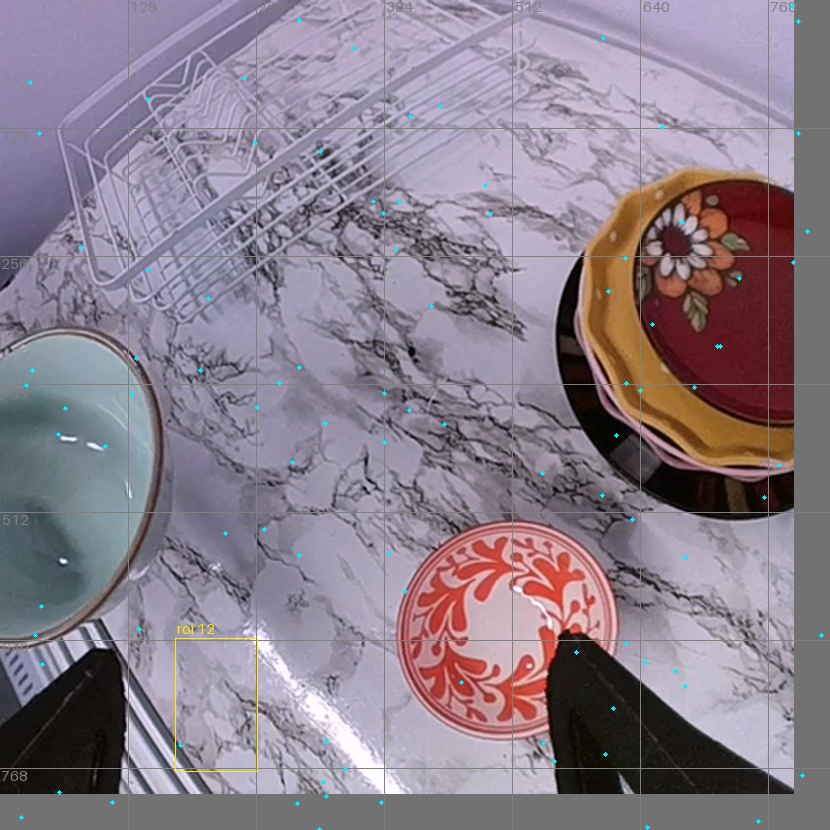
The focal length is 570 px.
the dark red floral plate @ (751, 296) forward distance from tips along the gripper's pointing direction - 7.8 inches
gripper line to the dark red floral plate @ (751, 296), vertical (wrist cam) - up 0.8 inches
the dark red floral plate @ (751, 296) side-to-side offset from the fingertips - right 9.6 inches
